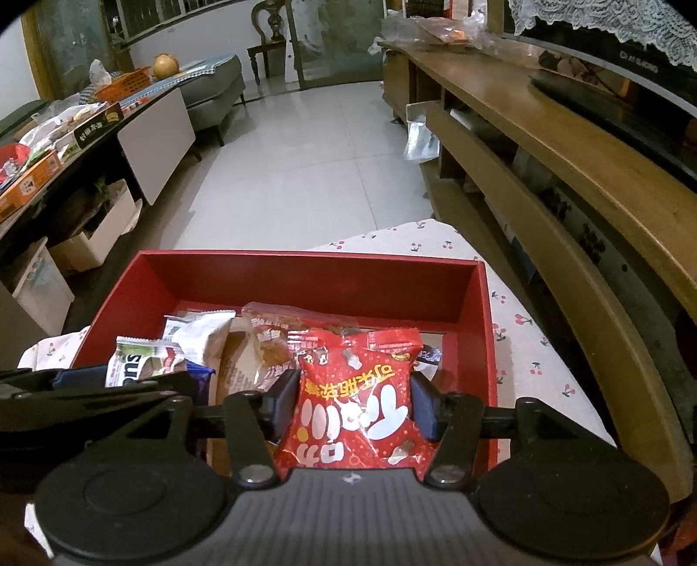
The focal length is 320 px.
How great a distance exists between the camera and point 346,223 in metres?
0.819

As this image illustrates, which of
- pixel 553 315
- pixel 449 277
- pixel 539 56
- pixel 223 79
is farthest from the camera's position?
pixel 223 79

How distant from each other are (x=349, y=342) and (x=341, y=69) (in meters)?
2.540

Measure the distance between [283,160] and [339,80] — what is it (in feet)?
4.498

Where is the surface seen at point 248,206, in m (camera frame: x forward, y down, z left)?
(0.934, -0.301, 0.313)

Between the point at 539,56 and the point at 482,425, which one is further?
the point at 539,56

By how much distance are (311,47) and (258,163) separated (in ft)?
5.112

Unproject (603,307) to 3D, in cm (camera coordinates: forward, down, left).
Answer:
(19.8, 0.3, -20.1)

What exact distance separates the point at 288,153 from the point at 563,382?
48.18 inches

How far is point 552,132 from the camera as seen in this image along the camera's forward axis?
236 mm

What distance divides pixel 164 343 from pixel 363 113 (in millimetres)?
1575

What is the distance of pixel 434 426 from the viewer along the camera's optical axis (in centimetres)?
9.4

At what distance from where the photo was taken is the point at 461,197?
2.046 ft

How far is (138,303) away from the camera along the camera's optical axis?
24.2 cm

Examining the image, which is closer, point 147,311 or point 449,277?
point 449,277

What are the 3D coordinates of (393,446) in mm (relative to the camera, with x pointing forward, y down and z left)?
(117, 55, -17)

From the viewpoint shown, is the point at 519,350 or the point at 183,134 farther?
the point at 183,134

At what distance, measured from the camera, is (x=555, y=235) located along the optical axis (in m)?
0.256

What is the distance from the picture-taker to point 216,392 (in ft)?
0.732

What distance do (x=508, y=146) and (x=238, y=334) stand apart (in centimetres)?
40.7

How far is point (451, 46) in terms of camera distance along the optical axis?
0.635m

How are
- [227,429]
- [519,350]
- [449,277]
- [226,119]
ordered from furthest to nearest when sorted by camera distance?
[226,119] > [519,350] > [449,277] > [227,429]

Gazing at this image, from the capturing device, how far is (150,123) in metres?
0.795
